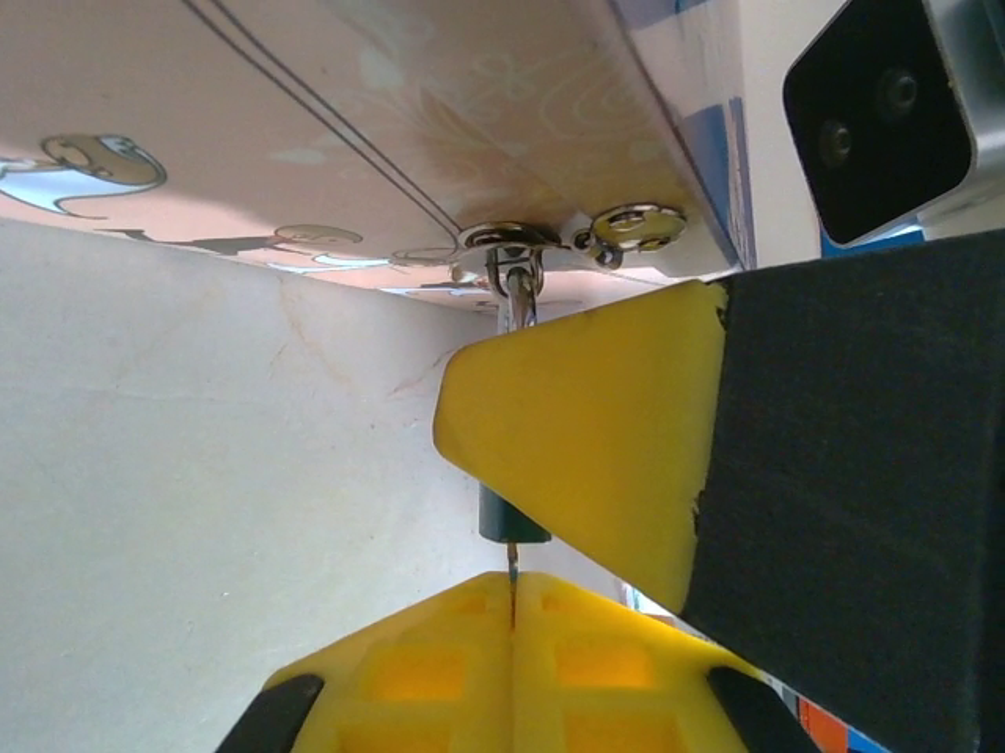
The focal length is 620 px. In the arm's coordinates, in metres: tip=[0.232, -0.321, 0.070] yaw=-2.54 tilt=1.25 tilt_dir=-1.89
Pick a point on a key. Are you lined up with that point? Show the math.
Key: pixel (511, 574)
Spot straight below the gripper: (241, 583)
Offset right in the image ≈ -0.006 m (measured in the arm's xy plane; from this camera angle, the point appears right of the landing spot)
Offset up in the image ≈ 0.005 m
Image right, in the arm's axes = (cos(yaw), sin(yaw)) = (cos(-2.54), sin(-2.54)) = (-0.824, -0.566)
Image up, in the arm's axes = (-sin(yaw), cos(yaw)) = (0.566, -0.824)
Move = offset right × image right + offset up × image up = -0.006 × (-0.824, -0.566) + 0.005 × (0.566, -0.824) = (0.008, -0.001) m
New position = tip + move = (0.232, -0.321) + (0.008, -0.001) = (0.240, -0.322) m
Distance to move = √(0.008² + (-0.001)²) = 0.008 m
Lined up (within 0.02 m)? 0.008 < 0.02, so yes
